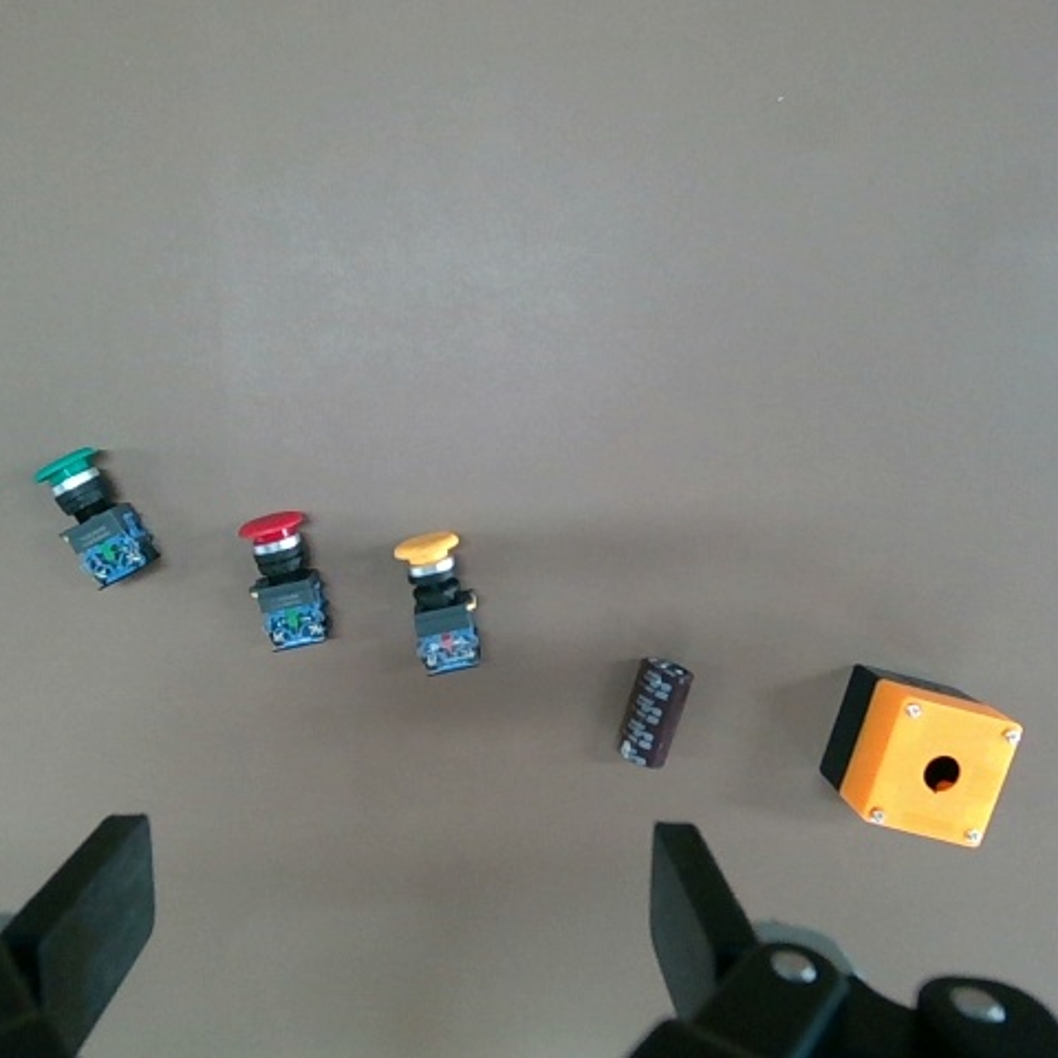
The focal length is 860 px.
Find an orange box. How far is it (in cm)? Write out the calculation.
Position in the image: (926, 759)
Edge pixels: (892, 828), (943, 689)
Apparent size = sqrt((943 - 892)**2 + (828 - 689)**2) = 148 px
Actual size ~ 8.5 cm
Distance = focal length * actual size / apparent size = 860 * 8.5 / 148 = 49.4 cm
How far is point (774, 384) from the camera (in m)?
0.51
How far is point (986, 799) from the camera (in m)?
0.48
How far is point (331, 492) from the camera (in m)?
0.52
